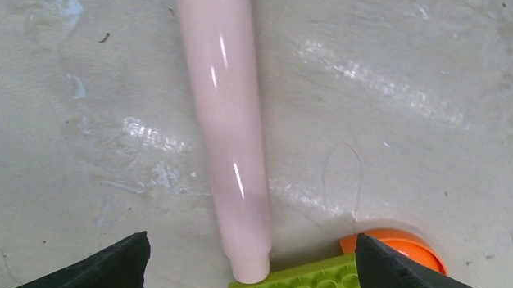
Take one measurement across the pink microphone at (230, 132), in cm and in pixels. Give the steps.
Real size ≈ 3.1 cm
Opposite edges: (203, 135), (262, 129)
Size in pixels = sqrt((262 - 203)^2 + (135 - 129)^2) = 59 px
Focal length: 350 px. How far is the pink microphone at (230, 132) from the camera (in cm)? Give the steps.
Depth = focal length * real size / size in pixels = 350 * 3.1 / 59 = 18.4 cm
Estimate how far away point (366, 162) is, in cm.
22.1
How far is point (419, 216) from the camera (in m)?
0.236
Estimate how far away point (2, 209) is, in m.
0.232
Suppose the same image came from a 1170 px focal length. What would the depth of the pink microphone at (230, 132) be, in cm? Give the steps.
Depth = focal length * real size / size in pixels = 1170 * 3.1 / 59 = 61.5 cm
